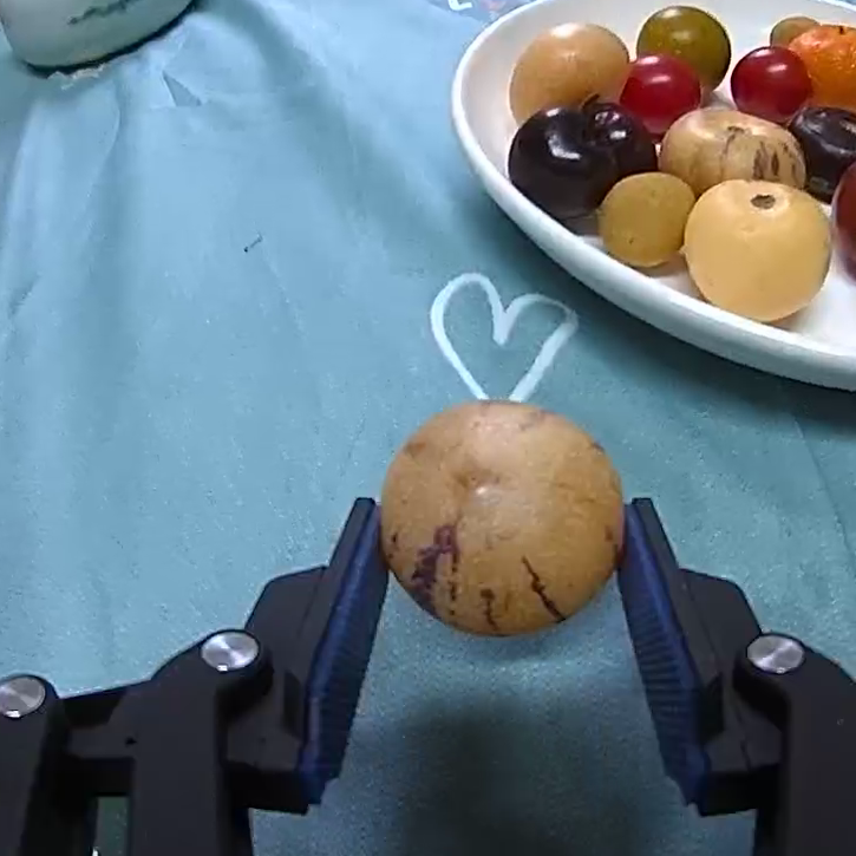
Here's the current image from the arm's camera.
For a two-finger grasp, how wide is the tan fruit?
a. 62 mm
b. 39 mm
b
